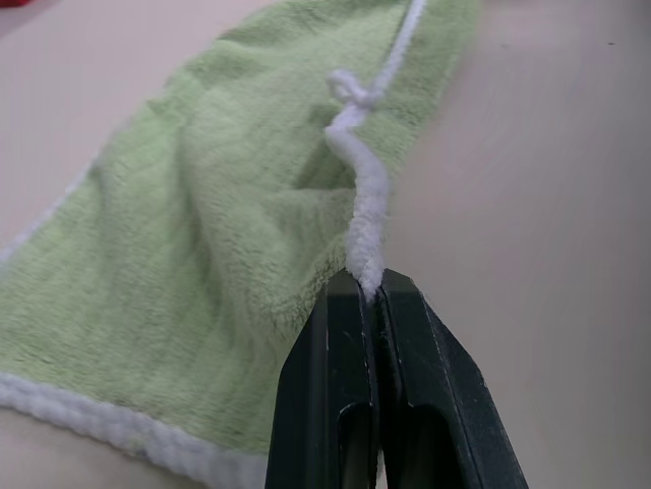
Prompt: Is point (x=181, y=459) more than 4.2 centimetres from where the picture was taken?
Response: Yes.

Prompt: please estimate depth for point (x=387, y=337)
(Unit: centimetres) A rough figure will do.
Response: 7

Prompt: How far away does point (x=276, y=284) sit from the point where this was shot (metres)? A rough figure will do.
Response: 0.11

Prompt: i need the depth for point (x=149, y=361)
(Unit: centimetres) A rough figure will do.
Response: 12

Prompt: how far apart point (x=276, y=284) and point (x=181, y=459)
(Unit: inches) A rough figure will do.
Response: 2

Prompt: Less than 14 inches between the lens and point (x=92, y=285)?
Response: Yes.

